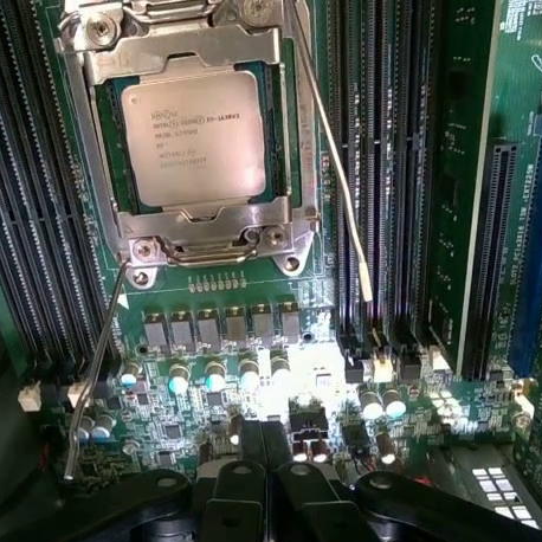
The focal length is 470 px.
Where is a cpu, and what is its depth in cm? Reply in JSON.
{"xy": [197, 129], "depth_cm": 14.6}
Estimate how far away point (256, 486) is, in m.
0.098
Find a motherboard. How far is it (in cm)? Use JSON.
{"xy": [227, 389], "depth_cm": 19.9}
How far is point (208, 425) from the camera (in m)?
0.208
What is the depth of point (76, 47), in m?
0.140
